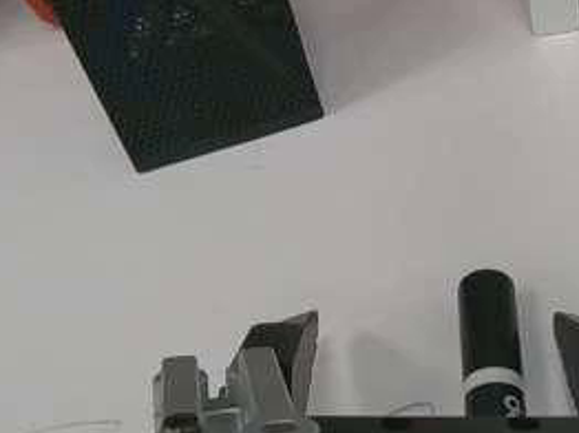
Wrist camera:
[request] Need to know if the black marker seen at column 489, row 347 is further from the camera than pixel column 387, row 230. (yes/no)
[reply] No
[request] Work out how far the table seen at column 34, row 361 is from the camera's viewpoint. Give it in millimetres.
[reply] Approximately 270 mm
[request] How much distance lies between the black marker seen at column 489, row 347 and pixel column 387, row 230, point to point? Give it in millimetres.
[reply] Approximately 70 mm
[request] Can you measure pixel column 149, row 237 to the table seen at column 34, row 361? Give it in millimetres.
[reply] Approximately 52 mm
